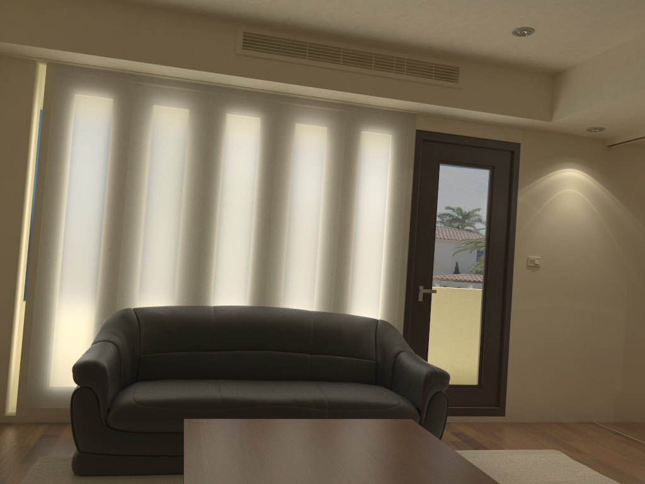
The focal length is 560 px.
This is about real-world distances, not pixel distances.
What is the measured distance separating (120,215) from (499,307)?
325 centimetres

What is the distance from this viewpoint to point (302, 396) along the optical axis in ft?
11.3

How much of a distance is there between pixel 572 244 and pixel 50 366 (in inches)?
176

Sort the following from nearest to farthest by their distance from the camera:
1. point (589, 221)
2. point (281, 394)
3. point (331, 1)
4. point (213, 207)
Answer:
point (281, 394)
point (331, 1)
point (213, 207)
point (589, 221)

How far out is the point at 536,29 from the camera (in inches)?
153

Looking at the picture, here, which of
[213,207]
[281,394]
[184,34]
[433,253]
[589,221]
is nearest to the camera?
[281,394]

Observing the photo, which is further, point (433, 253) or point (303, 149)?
point (433, 253)

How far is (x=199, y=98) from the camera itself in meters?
4.30

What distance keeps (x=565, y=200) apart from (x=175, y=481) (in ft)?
13.1

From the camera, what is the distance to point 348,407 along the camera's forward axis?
346 centimetres

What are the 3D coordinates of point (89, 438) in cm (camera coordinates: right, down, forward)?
(-129, 109, 311)

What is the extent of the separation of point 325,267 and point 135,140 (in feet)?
5.76

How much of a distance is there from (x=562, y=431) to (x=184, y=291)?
335 centimetres

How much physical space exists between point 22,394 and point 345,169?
2926 mm

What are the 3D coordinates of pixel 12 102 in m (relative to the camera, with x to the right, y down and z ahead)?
(-2.22, -1.00, 4.00)

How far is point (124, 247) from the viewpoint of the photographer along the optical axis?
13.6 ft

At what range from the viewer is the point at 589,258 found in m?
5.13

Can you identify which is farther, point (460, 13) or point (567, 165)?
point (567, 165)

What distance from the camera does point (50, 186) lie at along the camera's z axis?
403cm

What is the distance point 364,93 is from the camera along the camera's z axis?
14.2 feet

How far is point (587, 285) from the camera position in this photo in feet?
16.8

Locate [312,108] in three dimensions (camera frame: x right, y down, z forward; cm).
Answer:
(-8, -108, 451)

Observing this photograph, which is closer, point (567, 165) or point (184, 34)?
point (184, 34)
